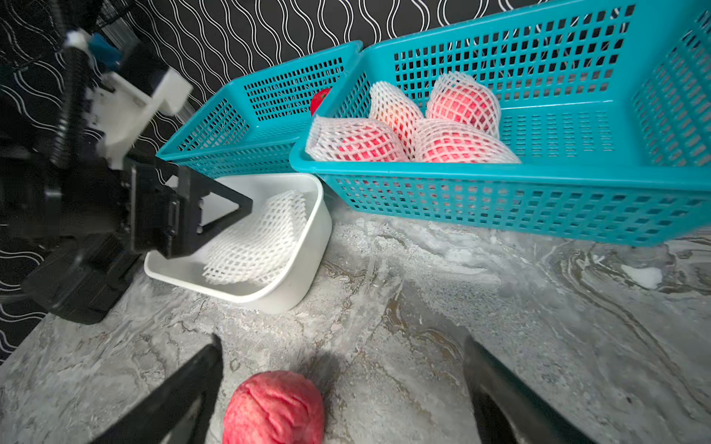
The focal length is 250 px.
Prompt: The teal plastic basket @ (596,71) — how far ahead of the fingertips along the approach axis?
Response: 27.2 cm

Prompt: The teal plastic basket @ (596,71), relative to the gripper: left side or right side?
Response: Right

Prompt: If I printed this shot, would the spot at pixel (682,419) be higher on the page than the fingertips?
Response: No

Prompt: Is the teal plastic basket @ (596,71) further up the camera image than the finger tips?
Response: Yes

